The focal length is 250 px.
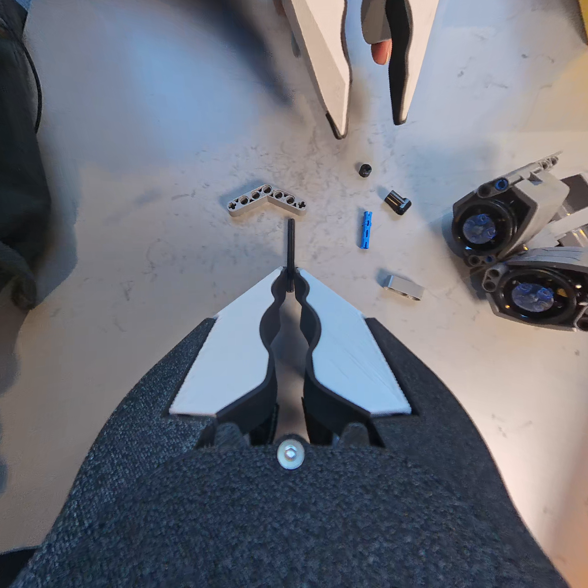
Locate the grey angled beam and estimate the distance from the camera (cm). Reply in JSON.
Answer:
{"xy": [266, 200], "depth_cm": 16.0}

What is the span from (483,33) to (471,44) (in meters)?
0.014

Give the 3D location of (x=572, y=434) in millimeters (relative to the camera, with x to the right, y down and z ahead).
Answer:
(162, 82, 144)

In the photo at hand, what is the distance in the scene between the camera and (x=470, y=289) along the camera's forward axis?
0.156m

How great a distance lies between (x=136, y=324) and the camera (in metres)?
0.150

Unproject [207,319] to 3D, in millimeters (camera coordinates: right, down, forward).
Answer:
(-33, 10, 94)

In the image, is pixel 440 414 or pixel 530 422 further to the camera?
pixel 530 422

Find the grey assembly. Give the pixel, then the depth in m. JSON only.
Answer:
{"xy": [522, 254], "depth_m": 0.136}

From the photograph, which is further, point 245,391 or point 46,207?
point 46,207

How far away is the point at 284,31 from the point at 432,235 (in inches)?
7.22

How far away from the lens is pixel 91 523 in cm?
4.5

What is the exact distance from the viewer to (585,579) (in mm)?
133

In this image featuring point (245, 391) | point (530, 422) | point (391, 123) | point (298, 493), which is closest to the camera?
point (298, 493)

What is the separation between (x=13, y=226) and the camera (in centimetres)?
14.0

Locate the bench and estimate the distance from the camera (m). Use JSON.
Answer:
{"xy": [159, 254], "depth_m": 0.156}

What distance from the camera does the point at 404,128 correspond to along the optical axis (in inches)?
6.75

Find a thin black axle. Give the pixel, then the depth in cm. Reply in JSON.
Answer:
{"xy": [290, 242], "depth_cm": 15.5}

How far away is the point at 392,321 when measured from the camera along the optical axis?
15.3 centimetres

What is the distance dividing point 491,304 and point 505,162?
0.103 metres

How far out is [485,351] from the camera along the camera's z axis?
150 millimetres

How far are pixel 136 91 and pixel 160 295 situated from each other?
146mm
